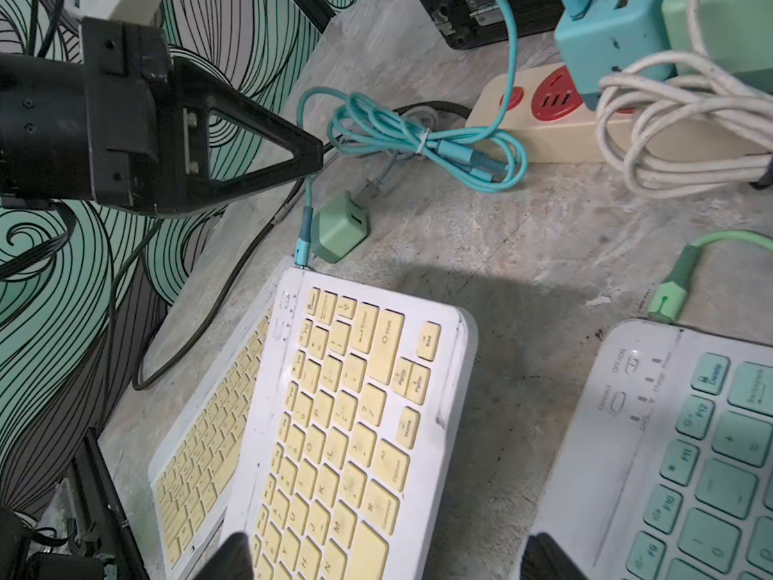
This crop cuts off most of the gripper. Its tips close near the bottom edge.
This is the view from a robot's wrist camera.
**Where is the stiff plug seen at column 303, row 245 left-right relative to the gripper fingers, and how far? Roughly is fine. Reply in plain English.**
With respect to the gripper tips, the lateral displacement of the stiff plug seen at column 303, row 245 is 6 cm left.

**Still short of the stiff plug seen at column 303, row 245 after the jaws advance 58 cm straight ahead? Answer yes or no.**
no

